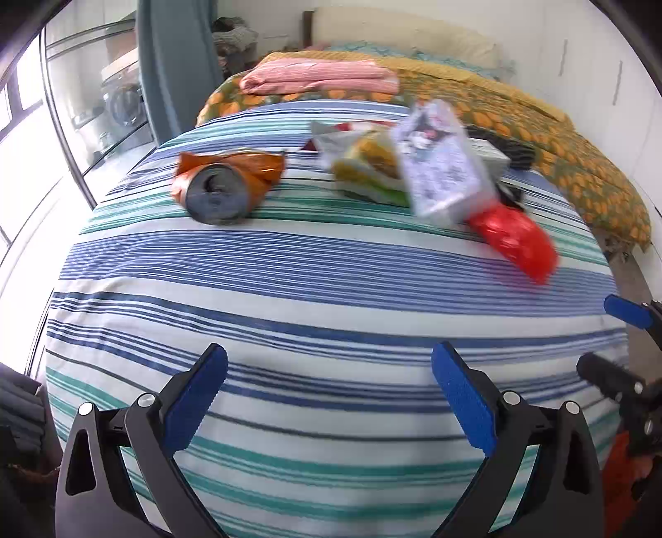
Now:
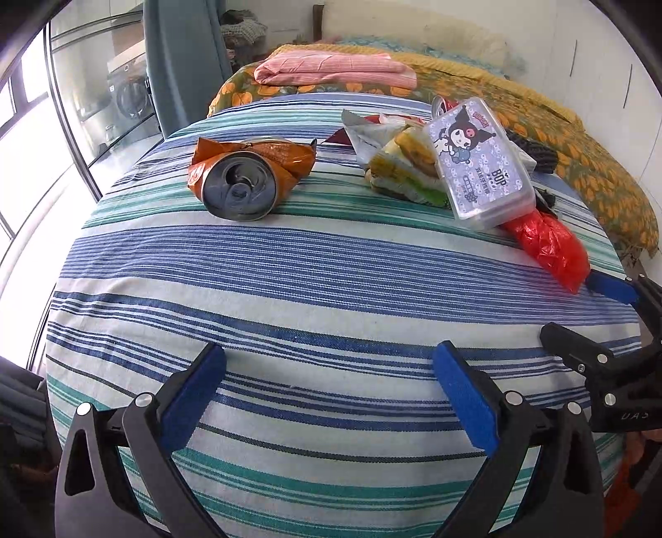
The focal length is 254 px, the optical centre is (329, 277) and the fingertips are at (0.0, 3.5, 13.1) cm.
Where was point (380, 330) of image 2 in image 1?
[348, 321]
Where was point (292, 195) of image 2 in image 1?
[265, 201]
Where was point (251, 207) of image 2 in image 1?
[226, 213]
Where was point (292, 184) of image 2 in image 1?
[264, 191]
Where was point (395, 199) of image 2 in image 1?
[359, 201]
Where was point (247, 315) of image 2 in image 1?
[222, 307]
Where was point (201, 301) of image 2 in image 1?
[182, 296]
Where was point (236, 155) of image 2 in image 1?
[213, 166]
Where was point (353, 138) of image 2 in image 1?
[321, 145]
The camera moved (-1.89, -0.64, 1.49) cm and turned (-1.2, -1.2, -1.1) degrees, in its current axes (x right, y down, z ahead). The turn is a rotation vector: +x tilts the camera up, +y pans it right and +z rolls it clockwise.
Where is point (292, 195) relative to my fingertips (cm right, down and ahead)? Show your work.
In image 1: (265, 201)
Lens distortion: too large to triangulate
Estimated depth: about 18.3 cm
Right of the camera: about -2.8 cm
Down from the camera: about -6.2 cm
From the fingertips = (right, down, depth) - fingertips = (-2.8, -6.2, 18.3) - (0.0, 3.5, 13.1) = (-2.8, -9.7, 5.2) cm
Between the fingers? no
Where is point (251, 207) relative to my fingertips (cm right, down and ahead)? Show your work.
In image 1: (226, 213)
Lens distortion: too large to triangulate
Estimated depth: about 15.8 cm
Right of the camera: about -5.2 cm
Down from the camera: about -4.7 cm
From the fingertips = (right, down, depth) - fingertips = (-5.2, -4.7, 15.8) - (0.0, 3.5, 13.1) = (-5.2, -8.2, 2.7) cm
Between the fingers? no
